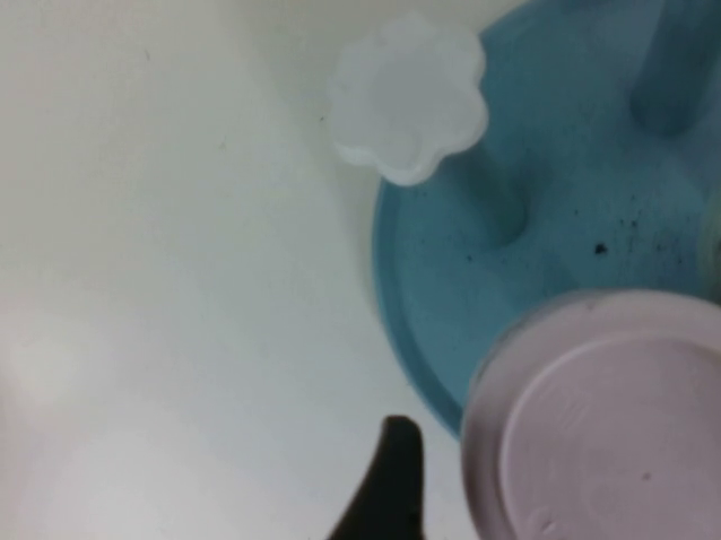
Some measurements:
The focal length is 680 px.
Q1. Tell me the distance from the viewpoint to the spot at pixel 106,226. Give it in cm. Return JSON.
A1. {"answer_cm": 32.9}

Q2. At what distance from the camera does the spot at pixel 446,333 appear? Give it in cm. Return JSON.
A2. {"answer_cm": 26.2}

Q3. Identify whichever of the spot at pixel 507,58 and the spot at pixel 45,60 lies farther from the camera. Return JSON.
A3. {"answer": "spot at pixel 45,60"}

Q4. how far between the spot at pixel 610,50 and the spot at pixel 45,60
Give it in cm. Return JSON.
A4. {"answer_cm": 27.4}

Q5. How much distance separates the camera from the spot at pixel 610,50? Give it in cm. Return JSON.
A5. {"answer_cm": 25.3}

